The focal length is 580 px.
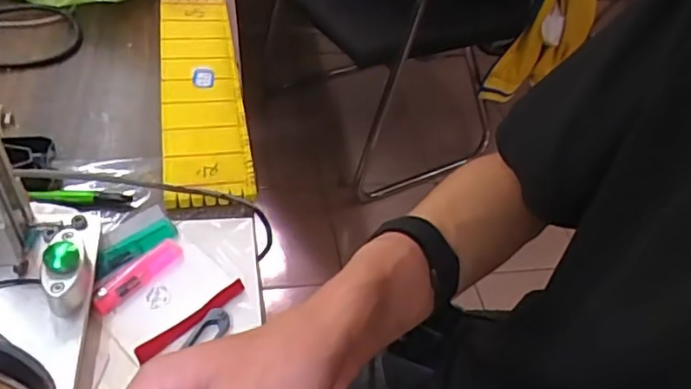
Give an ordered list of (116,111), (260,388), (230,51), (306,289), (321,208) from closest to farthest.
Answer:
(260,388)
(116,111)
(230,51)
(306,289)
(321,208)

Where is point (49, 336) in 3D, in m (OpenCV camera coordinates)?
(-0.205, 0.098, 0.404)

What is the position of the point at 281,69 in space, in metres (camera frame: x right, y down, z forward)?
(-0.176, -0.343, 1.606)

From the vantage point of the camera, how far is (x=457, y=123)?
1523 millimetres

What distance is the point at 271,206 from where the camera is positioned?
4.421ft

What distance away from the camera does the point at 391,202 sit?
1408 mm

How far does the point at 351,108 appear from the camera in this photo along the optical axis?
61.81 inches

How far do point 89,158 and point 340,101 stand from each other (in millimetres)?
1086

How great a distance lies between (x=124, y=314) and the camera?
17.09 inches

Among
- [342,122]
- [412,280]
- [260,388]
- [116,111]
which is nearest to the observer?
[260,388]

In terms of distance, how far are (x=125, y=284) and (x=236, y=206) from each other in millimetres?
119

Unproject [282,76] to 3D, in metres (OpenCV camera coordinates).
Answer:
(-0.171, -0.320, 1.587)

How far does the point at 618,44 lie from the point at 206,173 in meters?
0.350

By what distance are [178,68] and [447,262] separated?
1.324ft

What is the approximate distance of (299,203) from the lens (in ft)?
4.511

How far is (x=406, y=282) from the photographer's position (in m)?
0.320

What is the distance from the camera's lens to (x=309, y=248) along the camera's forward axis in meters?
1.310

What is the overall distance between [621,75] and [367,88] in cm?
129.9

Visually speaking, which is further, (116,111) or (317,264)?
(317,264)

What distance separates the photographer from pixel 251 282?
46.9cm

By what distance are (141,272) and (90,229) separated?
59 millimetres

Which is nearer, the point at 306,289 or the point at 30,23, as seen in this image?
the point at 30,23

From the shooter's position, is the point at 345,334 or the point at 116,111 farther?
the point at 116,111
